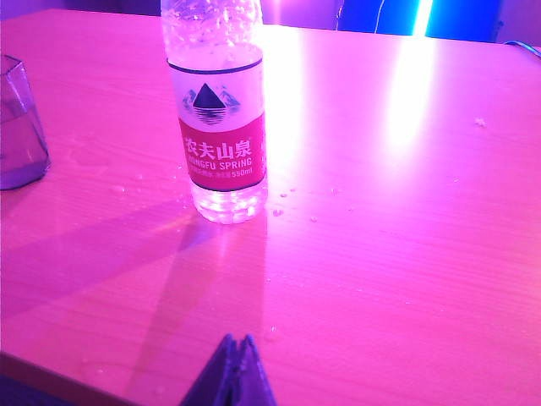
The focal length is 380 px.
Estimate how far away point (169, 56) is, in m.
0.245
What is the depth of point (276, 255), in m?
0.289
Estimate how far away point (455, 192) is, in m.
0.355
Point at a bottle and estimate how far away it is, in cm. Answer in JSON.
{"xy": [215, 55], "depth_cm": 23.6}
